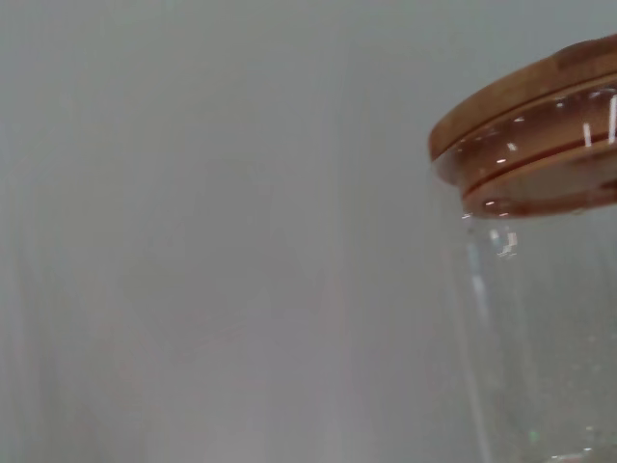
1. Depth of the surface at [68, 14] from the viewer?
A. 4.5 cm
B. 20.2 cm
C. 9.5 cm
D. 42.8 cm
D
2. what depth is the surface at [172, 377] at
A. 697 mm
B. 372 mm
B
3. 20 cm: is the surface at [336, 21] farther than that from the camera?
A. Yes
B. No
A
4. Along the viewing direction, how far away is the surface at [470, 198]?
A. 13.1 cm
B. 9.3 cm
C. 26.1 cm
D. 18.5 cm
C
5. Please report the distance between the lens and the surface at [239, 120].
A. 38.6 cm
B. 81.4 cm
A
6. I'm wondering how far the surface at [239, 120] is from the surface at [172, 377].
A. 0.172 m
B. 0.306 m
A
